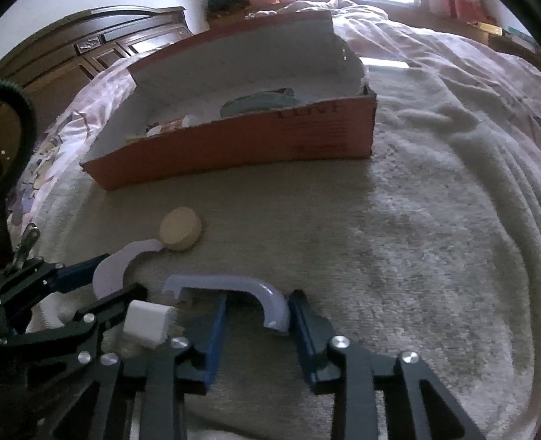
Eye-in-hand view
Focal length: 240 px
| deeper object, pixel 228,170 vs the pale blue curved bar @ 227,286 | pixel 228,170 |
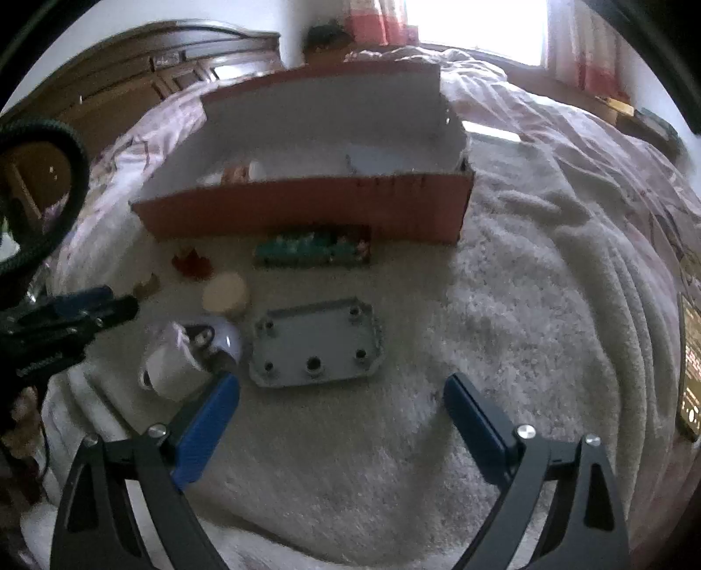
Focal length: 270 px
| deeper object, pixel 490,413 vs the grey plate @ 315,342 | grey plate @ 315,342 |
